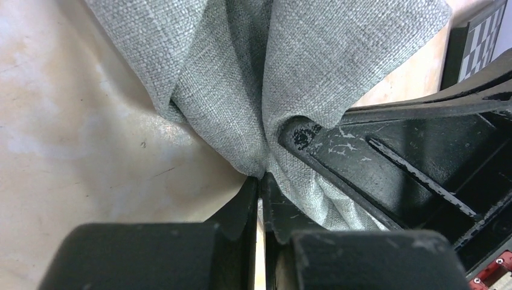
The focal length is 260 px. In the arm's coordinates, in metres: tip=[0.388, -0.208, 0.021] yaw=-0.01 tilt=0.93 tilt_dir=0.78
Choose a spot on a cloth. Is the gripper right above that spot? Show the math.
Cloth: pixel (242, 63)
Where the gripper would land: (260, 178)
Error right in the image ≈ -0.020 m
Error up in the image ≈ 0.063 m
Image right, in the arm's axes = (cos(yaw), sin(yaw)) = (cos(-0.01), sin(-0.01)) = (1.000, -0.010)
Image up, in the arm's axes = (-sin(yaw), cos(yaw)) = (0.010, 1.000)
Move = error right · image right + error up · image up = -0.020 · (1.000, -0.010) + 0.063 · (0.010, 1.000) = (-0.019, 0.063) m
Goal = tip + move = (0.388, -0.208) + (-0.019, 0.063) = (0.369, -0.145) m
Length of the move = √((-0.019)² + 0.063²) = 0.066 m
Lined up (within 0.02 m)? 0.066 ≥ 0.02, so no
